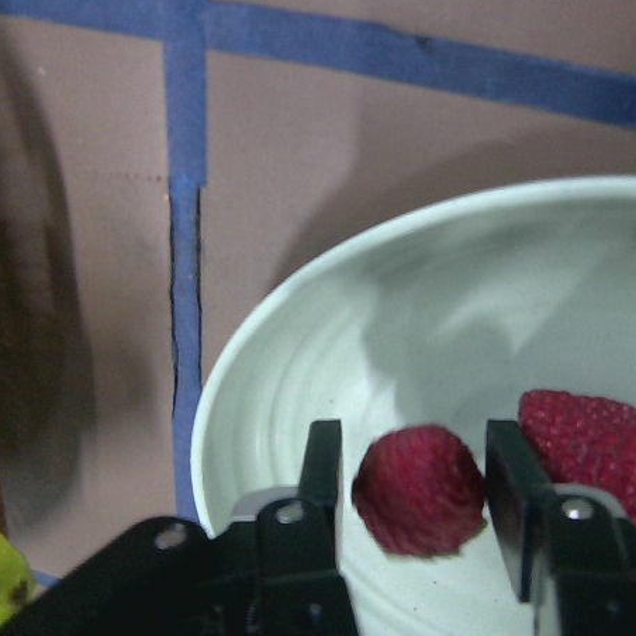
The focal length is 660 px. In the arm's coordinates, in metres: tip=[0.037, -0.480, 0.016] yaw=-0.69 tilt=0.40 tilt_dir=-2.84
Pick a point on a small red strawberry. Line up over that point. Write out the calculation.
Small red strawberry: at (418, 488)
Where the gripper would land: (415, 456)
Offset right in the picture ≈ 0.004 m
Offset up in the picture ≈ 0.010 m (measured parallel to the ground, though from here the point appears below the landing spot)
Picture right, in the arm's axes = (cos(yaw), sin(yaw)) = (cos(-0.69), sin(-0.69)) = (0.771, -0.637)
Picture up, in the arm's axes = (-sin(yaw), cos(yaw)) = (0.637, 0.771)
Move = offset right · picture right + offset up · picture up = 0.004 · (0.771, -0.637) + 0.010 · (0.637, 0.771) = (0.009, 0.005) m
Target = tip + move = (0.037, -0.480) + (0.009, 0.005) = (0.046, -0.475) m
Distance to move = √(0.009² + 0.005²) = 0.010 m
Lined up before moving (within 0.02 m)? 0.010 < 0.02, so yes
